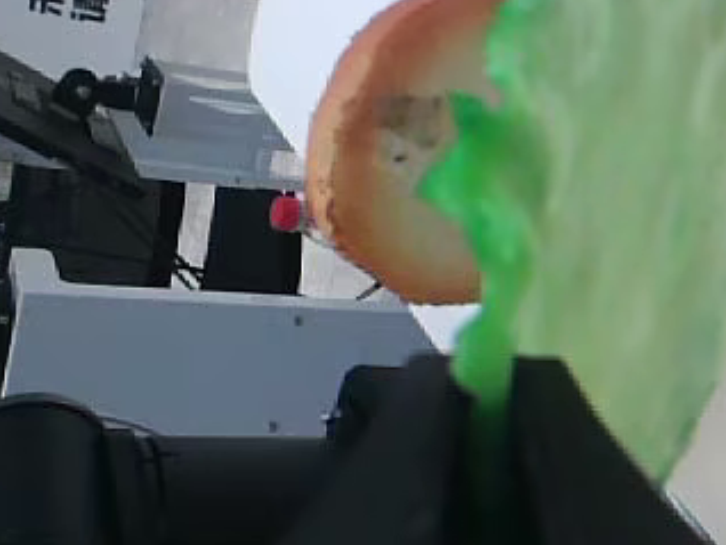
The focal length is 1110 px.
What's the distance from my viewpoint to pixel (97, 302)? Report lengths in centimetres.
Looks like 91 cm.
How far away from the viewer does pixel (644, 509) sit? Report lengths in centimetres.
Somewhere near 9 cm.
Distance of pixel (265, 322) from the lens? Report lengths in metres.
Approximately 0.98 m.
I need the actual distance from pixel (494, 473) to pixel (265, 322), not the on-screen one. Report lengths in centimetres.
I'd say 88 cm.
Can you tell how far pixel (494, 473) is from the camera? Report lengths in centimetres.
I'd say 11 cm.
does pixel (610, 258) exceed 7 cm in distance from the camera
yep
